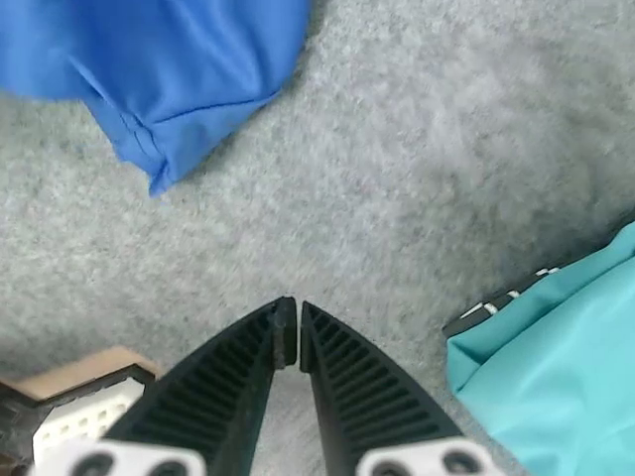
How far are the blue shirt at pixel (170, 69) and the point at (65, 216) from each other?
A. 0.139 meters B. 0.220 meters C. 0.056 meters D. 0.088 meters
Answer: D.
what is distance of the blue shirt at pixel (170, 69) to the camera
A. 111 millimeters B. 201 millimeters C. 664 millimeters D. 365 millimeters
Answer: B.
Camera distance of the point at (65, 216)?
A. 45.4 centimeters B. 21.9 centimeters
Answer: B.
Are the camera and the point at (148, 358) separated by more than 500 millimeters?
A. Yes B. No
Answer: B.
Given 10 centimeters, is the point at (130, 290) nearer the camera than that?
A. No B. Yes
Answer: A.
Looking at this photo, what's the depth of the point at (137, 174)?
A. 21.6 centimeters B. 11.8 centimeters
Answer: A.
